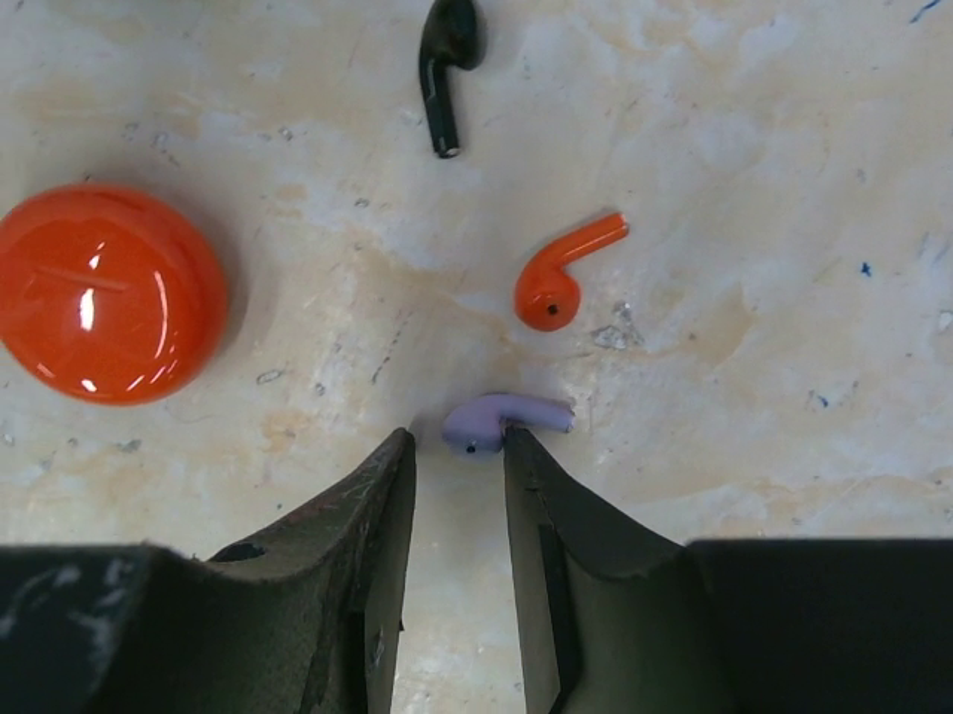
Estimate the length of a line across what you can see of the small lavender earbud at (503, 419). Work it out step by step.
Real size ≈ 3.1 cm
Opposite edges: (443, 437), (562, 403)
Apparent size = √((562 - 443)² + (437 - 403)²) = 124 px
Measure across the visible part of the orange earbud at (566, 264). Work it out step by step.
Real size ≈ 2.9 cm
Opposite edges: (528, 325), (595, 220)
Apparent size = √((595 - 528)² + (325 - 220)²) = 125 px
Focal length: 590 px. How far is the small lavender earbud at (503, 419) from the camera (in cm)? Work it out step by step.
Depth = focal length × real size / apparent size = 590 × 3.1 / 124 = 14.8 cm
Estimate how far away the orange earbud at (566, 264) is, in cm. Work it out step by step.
Depth = focal length × real size / apparent size = 590 × 2.9 / 125 = 13.7 cm
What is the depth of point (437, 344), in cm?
14.4
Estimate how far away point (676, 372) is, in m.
0.147
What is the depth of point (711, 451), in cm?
15.4
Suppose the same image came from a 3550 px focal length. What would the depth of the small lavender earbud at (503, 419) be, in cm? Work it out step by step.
Depth = focal length × real size / apparent size = 3550 × 3.1 / 124 = 88.8 cm
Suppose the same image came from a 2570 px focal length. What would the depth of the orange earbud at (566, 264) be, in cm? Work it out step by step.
Depth = focal length × real size / apparent size = 2570 × 2.9 / 125 = 59.6 cm
